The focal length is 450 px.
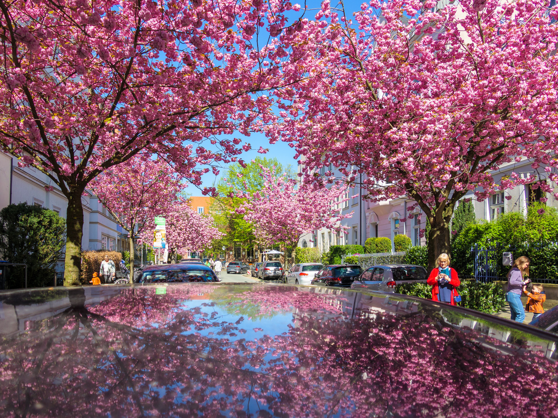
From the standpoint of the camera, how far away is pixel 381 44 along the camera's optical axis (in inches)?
456

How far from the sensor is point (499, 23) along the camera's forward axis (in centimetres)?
1165

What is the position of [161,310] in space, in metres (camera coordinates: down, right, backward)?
(0.54, -0.63, -2.42)

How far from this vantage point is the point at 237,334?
1873 millimetres

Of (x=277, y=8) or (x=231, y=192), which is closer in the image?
(x=277, y=8)

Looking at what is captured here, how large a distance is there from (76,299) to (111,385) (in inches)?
68.0

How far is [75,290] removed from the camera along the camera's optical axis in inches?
130

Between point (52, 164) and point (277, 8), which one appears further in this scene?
point (52, 164)

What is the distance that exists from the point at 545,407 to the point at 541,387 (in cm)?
15

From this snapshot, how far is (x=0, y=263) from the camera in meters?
11.8

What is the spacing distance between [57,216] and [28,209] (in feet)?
3.33

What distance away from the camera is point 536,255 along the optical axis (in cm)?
1468

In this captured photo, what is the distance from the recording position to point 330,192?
3601 cm

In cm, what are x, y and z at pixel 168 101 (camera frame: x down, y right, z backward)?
(-235, -242, -998)

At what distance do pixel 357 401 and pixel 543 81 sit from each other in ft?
34.9

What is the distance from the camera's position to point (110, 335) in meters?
1.82

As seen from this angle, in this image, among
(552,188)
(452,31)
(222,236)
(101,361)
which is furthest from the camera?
(222,236)

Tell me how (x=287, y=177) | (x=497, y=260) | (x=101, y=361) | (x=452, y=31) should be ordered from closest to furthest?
(x=101, y=361)
(x=452, y=31)
(x=497, y=260)
(x=287, y=177)

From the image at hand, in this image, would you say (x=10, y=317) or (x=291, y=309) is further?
(x=291, y=309)

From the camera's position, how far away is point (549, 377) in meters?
1.36

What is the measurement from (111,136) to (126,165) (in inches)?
494

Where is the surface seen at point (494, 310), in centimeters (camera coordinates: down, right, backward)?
(282, 596, -1250)

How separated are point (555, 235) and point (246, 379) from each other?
16243 mm
